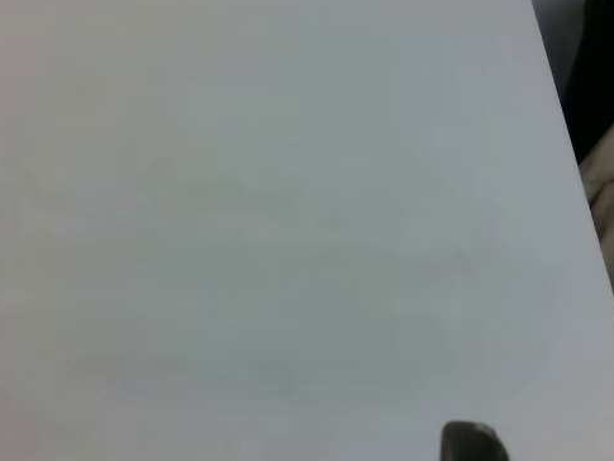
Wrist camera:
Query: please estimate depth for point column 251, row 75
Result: 637 mm
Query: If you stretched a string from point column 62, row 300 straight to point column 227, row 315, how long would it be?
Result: 110 mm
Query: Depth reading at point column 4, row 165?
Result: 567 mm
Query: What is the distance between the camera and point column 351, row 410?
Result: 490 mm
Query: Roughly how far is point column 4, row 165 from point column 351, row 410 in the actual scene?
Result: 308 mm
